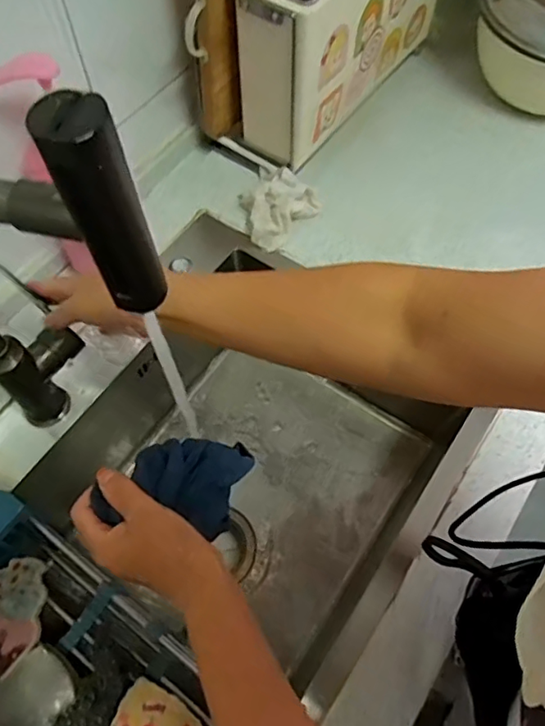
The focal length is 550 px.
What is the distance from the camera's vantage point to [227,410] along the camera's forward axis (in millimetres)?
825

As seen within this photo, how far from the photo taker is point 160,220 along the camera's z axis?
2.396ft

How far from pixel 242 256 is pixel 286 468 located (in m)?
0.299

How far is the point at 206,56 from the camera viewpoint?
0.632 m

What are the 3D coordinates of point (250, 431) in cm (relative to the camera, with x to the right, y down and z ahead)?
(-3.3, 10.0, 80.3)

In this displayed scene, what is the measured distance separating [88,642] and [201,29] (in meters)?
0.669

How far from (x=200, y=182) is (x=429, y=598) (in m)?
0.580

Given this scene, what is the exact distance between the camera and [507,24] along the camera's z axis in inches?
28.64

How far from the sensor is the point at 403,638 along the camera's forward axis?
51.1 centimetres

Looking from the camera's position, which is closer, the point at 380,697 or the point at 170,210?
the point at 380,697

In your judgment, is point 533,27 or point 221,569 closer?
point 221,569

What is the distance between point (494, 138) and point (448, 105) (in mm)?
95

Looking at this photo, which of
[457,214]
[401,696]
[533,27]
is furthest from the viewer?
[457,214]

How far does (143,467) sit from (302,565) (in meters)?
0.408

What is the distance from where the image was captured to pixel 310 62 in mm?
624

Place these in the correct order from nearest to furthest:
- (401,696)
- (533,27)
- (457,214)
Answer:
(401,696)
(533,27)
(457,214)

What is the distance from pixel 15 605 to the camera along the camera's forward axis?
568mm

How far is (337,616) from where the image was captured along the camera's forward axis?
0.747 m

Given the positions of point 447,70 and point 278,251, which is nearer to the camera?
point 278,251

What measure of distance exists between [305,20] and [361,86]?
203 millimetres

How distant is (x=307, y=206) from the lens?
28.45 inches

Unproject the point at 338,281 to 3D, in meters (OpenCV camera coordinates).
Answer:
(0.042, -0.053, 0.362)

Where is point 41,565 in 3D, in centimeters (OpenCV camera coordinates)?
(-25.1, 22.1, 59.3)
